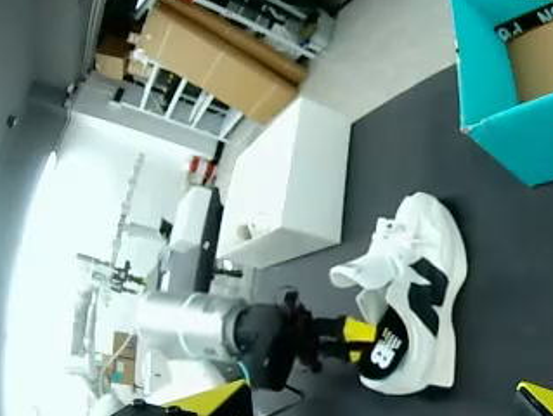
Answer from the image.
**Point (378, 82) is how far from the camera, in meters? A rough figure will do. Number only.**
2.3

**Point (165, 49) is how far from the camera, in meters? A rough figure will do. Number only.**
3.5

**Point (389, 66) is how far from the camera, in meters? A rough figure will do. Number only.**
2.3

